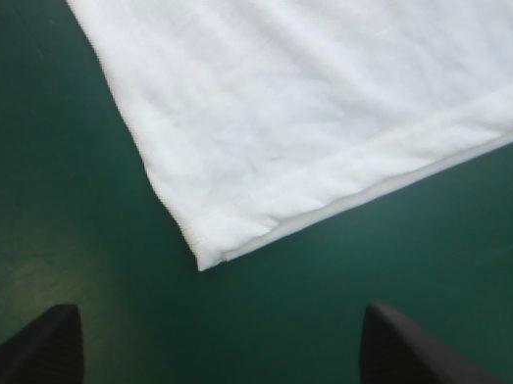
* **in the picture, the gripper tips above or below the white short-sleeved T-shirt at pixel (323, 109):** below
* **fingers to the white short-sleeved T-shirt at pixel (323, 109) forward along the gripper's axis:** 10.8 cm
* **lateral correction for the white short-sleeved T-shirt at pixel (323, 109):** right
